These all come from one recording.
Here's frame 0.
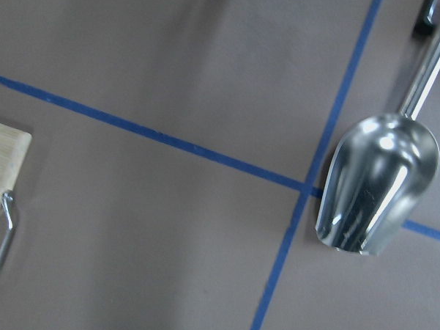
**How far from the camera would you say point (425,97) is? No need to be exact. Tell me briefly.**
Its depth is about 36 cm.

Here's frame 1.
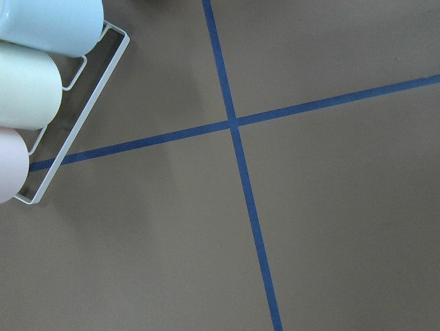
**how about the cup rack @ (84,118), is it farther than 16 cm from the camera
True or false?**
True

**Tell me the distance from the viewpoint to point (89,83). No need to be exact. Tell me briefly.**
Depth: 38 cm.

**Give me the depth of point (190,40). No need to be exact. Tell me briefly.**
38 cm, roughly.

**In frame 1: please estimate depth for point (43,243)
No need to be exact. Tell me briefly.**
The depth is 37 cm.

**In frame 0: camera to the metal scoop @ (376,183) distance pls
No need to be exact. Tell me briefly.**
Estimated at 33 cm.

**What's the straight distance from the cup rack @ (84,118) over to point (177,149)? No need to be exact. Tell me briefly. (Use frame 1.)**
My estimate is 12 cm.

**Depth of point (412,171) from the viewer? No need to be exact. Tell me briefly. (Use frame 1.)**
Approximately 37 cm.

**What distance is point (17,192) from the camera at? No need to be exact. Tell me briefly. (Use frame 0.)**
Point (17,192) sits about 36 cm away.

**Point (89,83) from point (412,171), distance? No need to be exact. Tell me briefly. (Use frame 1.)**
Looks like 39 cm.

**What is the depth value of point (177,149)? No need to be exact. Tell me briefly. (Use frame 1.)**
38 cm.

